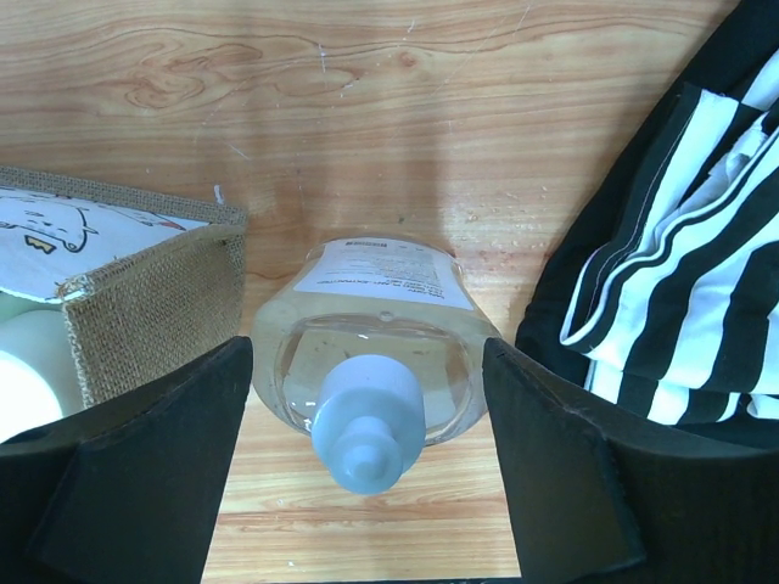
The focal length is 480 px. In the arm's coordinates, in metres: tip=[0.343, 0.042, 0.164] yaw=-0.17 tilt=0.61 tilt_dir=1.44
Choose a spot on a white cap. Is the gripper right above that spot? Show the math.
White cap: at (369, 428)
Spot straight below the gripper: (365, 350)
Offset right in the picture: about 0.003 m
Offset up in the picture: about -0.006 m
Picture right, in the arm's axes = (cos(yaw), sin(yaw)) = (cos(-0.17), sin(-0.17)) = (0.986, -0.169)
Picture up, in the arm's axes = (-sin(yaw), cos(yaw)) = (0.169, 0.986)
Move = offset right * picture right + offset up * picture up = 0.003 * (0.986, -0.169) + (-0.006) * (0.169, 0.986) = (0.002, -0.006) m
Goal = tip + move = (0.343, 0.042) + (0.002, -0.006) = (0.345, 0.036) m
Length of the move = sqrt(0.002^2 + (-0.006)^2) = 0.006 m
Lined up (within 0.02 m)? 0.006 < 0.02, so yes
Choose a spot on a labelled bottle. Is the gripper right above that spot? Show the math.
Labelled bottle: at (369, 343)
Spot straight below the gripper: (365, 350)
Offset right in the picture: about 0.002 m
Offset up in the picture: about 0.002 m
Picture right, in the arm's axes = (cos(yaw), sin(yaw)) = (cos(-0.17), sin(-0.17)) = (0.986, -0.169)
Picture up, in the arm's axes = (-sin(yaw), cos(yaw)) = (0.169, 0.986)
Move = offset right * picture right + offset up * picture up = 0.002 * (0.986, -0.169) + 0.002 * (0.169, 0.986) = (0.002, 0.002) m
Goal = tip + move = (0.343, 0.042) + (0.002, 0.002) = (0.345, 0.044) m
Length of the move = sqrt(0.002^2 + 0.002^2) = 0.003 m
Lined up (within 0.02 m)? 0.003 < 0.02, so yes
